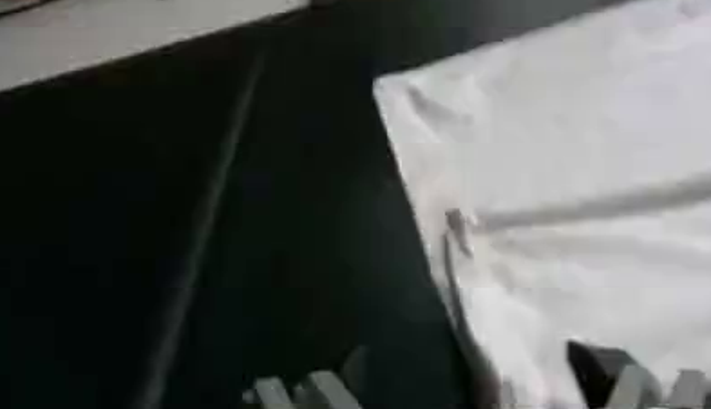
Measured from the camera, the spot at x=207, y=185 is 0.471 metres away.
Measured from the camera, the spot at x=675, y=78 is 0.372 metres away.
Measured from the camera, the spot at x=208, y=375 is 0.322 metres away.
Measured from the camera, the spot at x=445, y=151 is 0.400 metres away.
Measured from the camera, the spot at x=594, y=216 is 0.295 metres away.
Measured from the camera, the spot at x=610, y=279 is 0.256 metres away.
